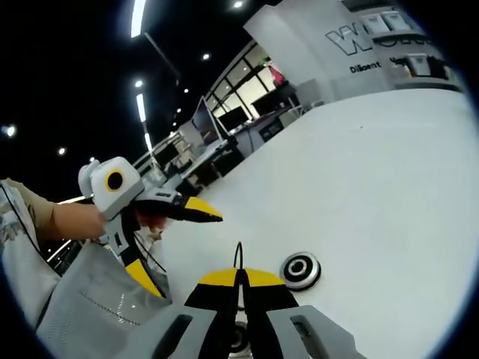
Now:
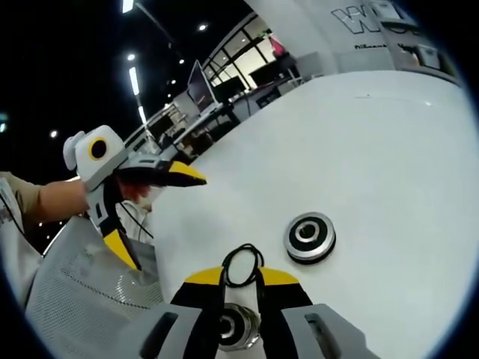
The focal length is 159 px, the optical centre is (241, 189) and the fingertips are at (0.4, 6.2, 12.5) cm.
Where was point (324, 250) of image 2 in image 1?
[310, 280]
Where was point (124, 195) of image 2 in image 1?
[141, 226]
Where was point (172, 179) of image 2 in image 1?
[188, 215]
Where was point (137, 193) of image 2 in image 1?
[154, 224]
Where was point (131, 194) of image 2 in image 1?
[148, 225]
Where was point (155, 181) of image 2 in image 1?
[171, 215]
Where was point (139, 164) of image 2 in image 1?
[155, 197]
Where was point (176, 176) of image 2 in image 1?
[192, 212]
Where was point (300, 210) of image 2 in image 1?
[294, 249]
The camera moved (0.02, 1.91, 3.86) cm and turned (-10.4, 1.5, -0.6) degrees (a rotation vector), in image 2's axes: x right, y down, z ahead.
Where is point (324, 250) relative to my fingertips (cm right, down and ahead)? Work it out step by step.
Same point in image 1: (310, 280)
Lens distortion: too large to triangulate
Depth ≈ 9.8 cm
Right of the camera ≈ 6.0 cm
Down from the camera ≈ 4.4 cm
Offset = (right, down, depth) − fingertips = (6.0, 4.4, 9.8) − (0.4, 6.2, 12.5) = (5.6, -1.8, -2.7) cm
Between the fingers? no
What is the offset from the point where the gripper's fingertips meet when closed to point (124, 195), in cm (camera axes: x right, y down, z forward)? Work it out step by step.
Same point in image 1: (141, 226)
Lens distortion: too large to triangulate
Depth ≈ 20.3 cm
Right of the camera ≈ -18.6 cm
Down from the camera ≈ 0.9 cm
Offset = (right, down, depth) − fingertips = (-18.6, 0.9, 20.3) − (0.4, 6.2, 12.5) = (-19.0, -5.3, 7.8) cm
Between the fingers? no
